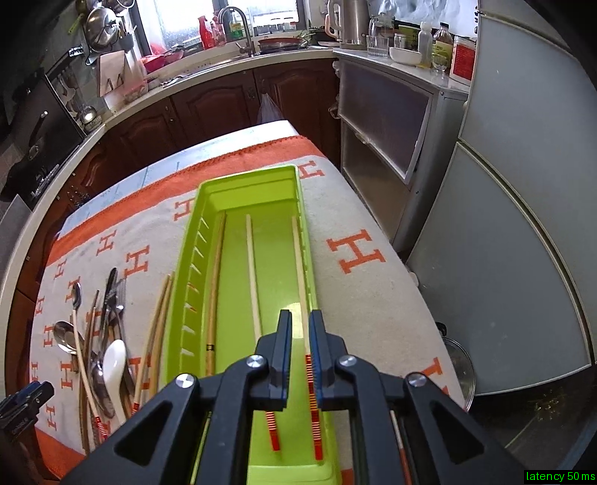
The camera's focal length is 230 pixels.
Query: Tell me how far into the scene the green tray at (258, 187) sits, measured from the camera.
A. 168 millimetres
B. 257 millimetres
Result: B
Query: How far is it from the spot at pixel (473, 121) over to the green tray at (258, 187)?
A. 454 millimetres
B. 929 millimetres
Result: A
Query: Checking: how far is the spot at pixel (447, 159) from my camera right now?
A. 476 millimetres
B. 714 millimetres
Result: A
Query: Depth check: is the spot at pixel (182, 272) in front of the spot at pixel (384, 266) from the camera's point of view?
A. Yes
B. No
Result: A
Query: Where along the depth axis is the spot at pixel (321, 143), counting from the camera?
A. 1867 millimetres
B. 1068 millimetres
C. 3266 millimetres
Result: B
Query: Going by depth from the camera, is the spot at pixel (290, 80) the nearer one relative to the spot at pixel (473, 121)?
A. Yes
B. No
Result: B
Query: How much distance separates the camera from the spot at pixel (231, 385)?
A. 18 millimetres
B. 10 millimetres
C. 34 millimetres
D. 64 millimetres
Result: D
